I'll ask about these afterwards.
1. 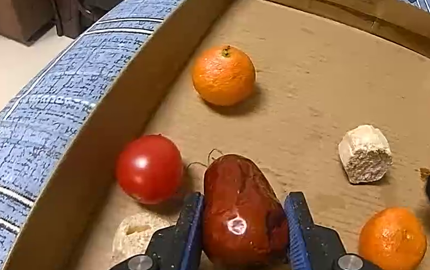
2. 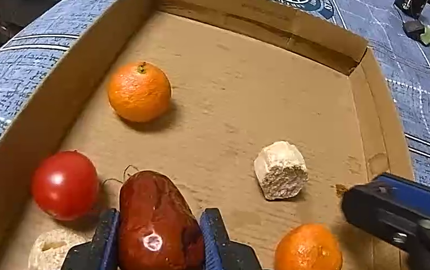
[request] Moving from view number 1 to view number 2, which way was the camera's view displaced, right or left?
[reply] Right
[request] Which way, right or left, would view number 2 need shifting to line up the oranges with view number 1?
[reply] Right
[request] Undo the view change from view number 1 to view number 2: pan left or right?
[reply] Left
